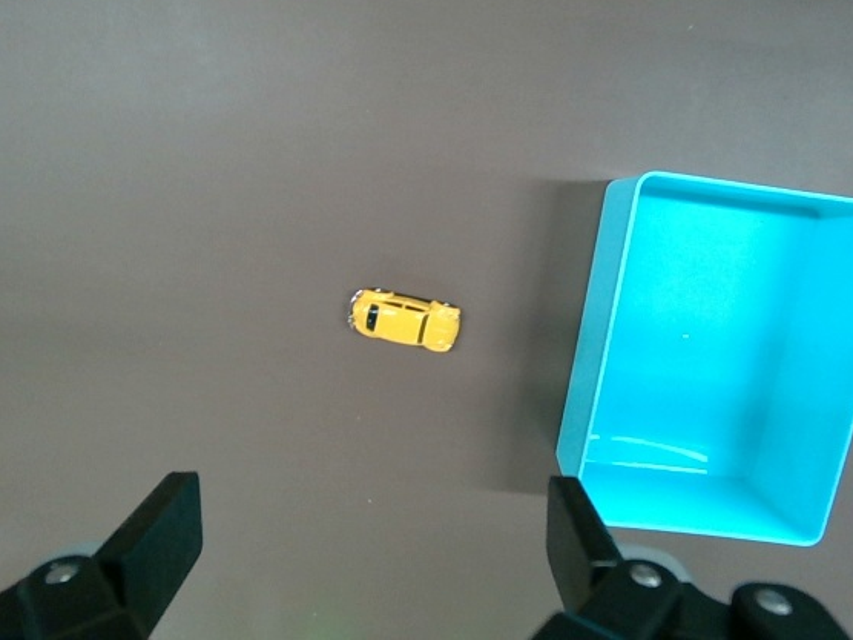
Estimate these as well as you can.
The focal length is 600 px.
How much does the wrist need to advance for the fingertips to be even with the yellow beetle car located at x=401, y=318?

15.4 inches

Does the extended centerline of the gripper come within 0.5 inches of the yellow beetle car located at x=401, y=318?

no

